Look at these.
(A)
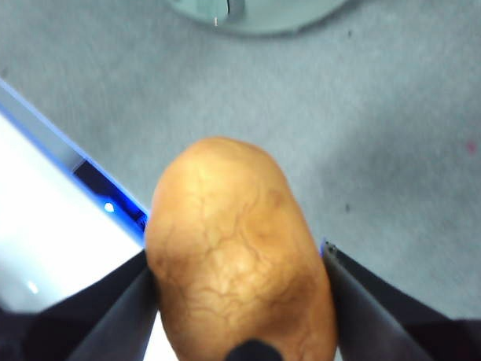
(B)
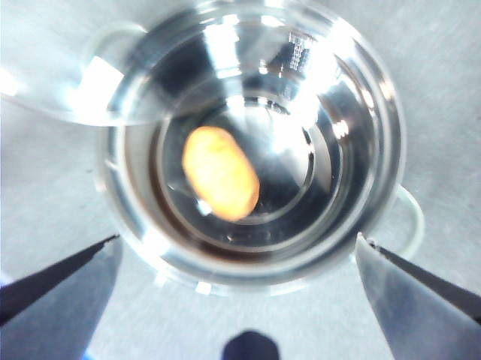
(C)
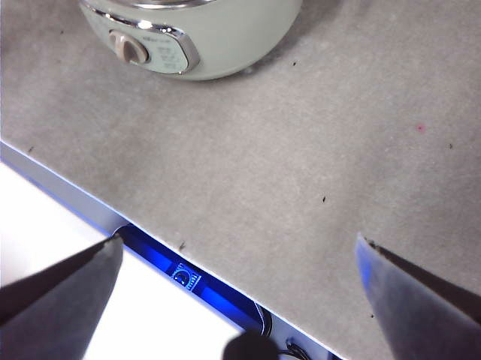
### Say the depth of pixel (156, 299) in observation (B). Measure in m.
Depth: 0.38 metres.

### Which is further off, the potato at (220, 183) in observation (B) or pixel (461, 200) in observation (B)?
Probably pixel (461, 200) in observation (B).

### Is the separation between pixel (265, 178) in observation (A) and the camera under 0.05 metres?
no

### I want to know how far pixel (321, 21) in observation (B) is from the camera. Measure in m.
The depth is 0.28 metres.

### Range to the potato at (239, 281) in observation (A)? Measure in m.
Roughly 0.09 metres from the viewpoint.

